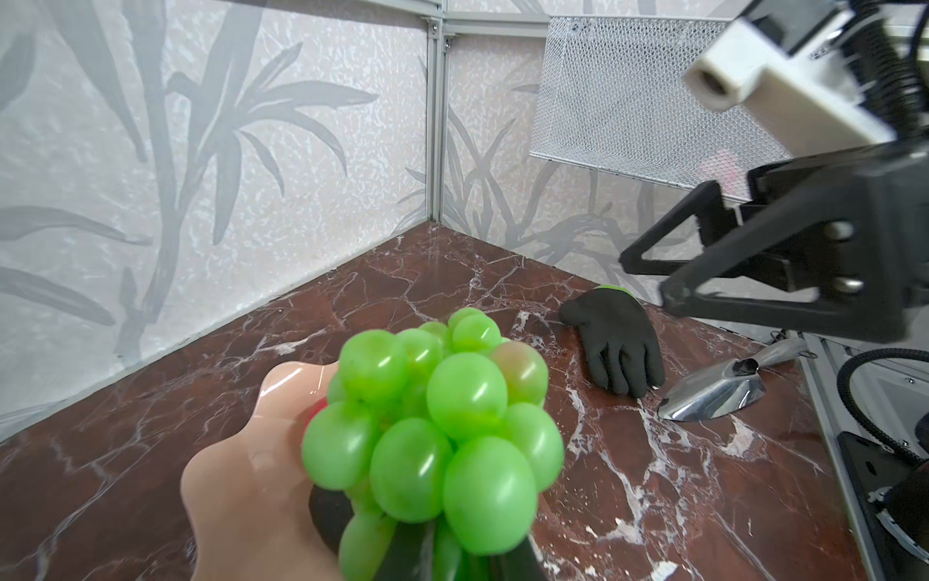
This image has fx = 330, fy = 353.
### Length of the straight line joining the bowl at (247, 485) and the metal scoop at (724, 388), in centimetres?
roughly 52.1 cm

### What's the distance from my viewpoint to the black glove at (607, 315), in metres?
The camera is 0.490 m from the black glove at (607, 315).

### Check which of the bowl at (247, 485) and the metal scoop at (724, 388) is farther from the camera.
The more distant is the metal scoop.

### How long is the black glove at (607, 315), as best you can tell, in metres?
Roughly 0.171 m at its longest.

